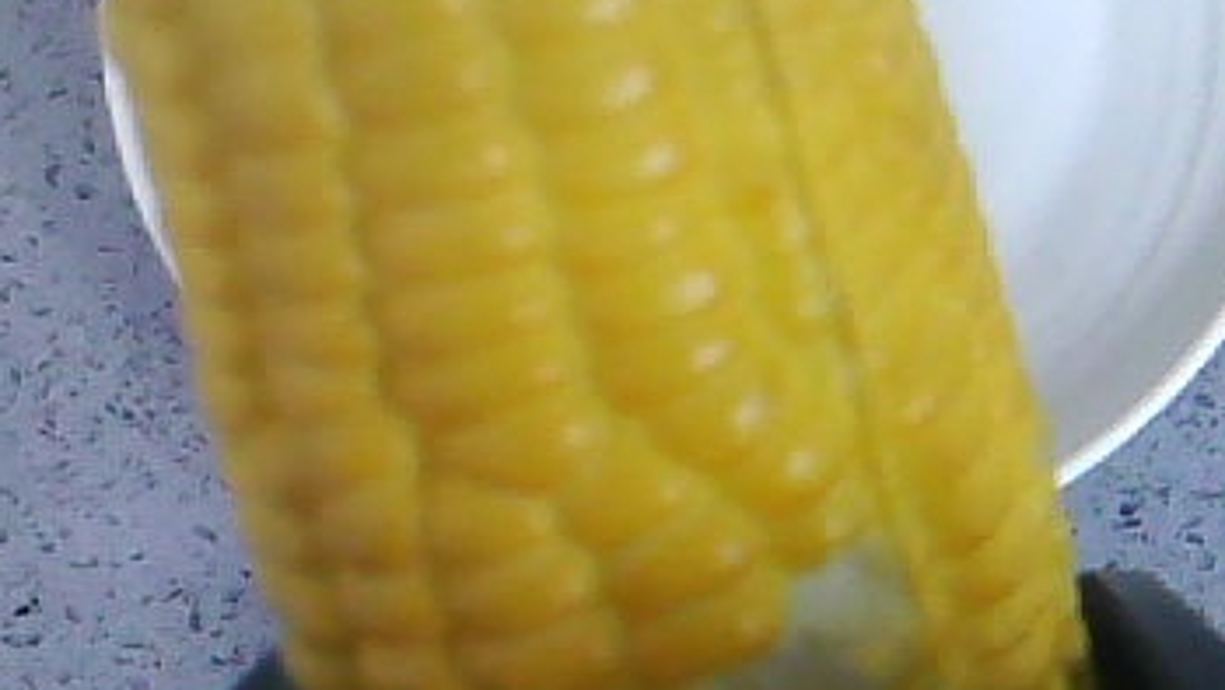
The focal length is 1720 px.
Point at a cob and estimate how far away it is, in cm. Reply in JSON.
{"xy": [617, 394], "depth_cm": 8.4}
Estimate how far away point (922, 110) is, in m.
0.096
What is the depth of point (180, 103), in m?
0.086
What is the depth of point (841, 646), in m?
0.088
